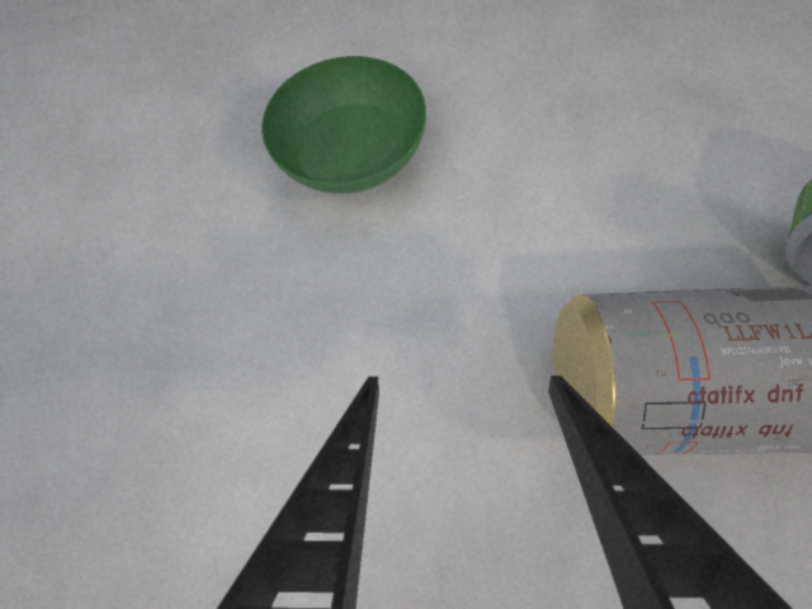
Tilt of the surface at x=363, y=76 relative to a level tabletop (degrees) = 63
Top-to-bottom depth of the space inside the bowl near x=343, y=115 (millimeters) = 24
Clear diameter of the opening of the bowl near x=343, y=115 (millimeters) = 93
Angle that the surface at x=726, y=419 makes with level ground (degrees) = 44
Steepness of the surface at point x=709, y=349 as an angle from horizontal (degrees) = 1
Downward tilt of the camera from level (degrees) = 68
